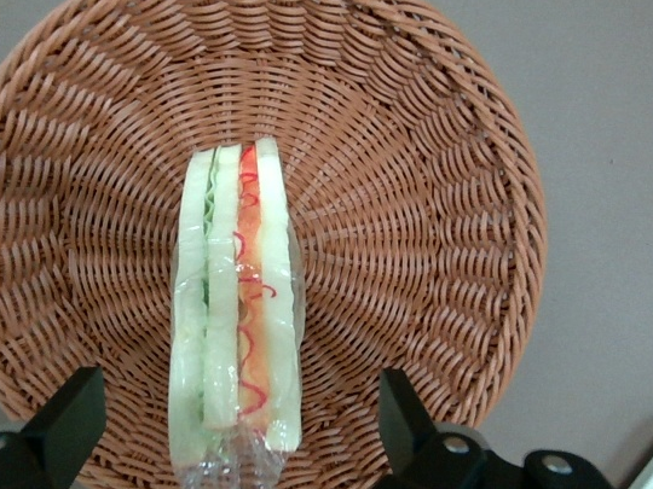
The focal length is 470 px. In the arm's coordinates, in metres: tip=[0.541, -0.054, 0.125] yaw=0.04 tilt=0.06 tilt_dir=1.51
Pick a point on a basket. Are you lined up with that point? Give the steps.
Basket: at (206, 47)
Where the gripper would land: (247, 364)
Error right in the picture ≈ -0.025 m
Error up in the picture ≈ 0.138 m
Picture right, in the arm's axes = (cos(yaw), sin(yaw)) = (cos(0.04), sin(0.04)) = (0.999, 0.040)
Picture up, in the arm's axes = (-sin(yaw), cos(yaw)) = (-0.040, 0.999)
Move = error right · picture right + error up · picture up = -0.025 · (0.999, 0.040) + 0.138 · (-0.040, 0.999) = (-0.030, 0.137) m
Goal = tip + move = (0.541, -0.054) + (-0.030, 0.137) = (0.511, 0.083) m
Distance to move = √((-0.030)² + 0.137²) = 0.140 m
Lined up (within 0.02 m)? 0.140 ≥ 0.02, so no
